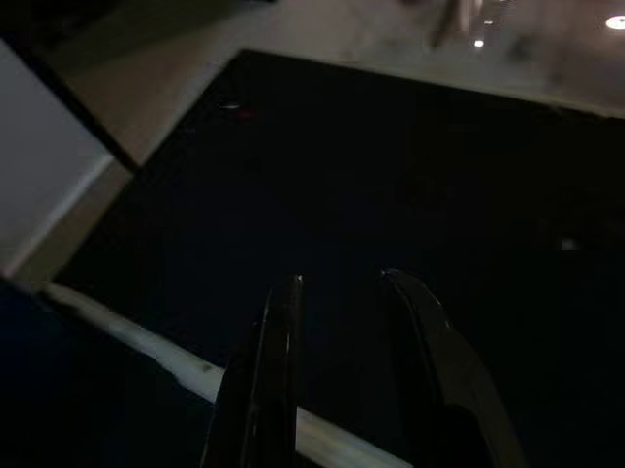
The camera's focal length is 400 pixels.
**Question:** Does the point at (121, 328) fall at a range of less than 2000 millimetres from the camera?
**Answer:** Yep

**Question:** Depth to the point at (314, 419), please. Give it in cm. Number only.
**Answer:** 72.4

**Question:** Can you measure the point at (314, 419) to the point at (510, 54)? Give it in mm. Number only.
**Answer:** 1081

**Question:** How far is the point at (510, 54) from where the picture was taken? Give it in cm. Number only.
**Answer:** 111.8

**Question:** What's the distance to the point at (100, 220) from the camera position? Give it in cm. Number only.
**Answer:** 104.7

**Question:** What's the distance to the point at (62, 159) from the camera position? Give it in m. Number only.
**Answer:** 0.942

